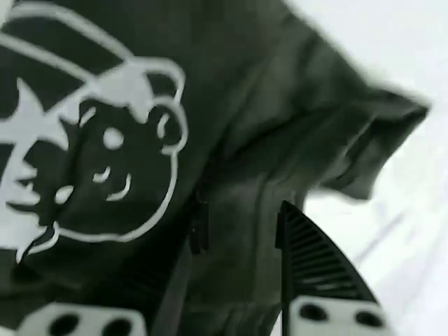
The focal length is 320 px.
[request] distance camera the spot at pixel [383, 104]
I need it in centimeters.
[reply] 14.4 cm
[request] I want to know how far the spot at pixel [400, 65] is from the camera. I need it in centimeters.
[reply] 14.3 cm
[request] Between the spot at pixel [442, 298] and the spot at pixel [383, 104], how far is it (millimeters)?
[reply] 113 mm
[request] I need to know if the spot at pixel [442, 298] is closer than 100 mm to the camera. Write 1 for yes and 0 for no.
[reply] 0
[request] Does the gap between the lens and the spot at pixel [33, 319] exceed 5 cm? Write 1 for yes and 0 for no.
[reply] 1
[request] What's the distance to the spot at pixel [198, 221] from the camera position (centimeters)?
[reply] 12.2 cm
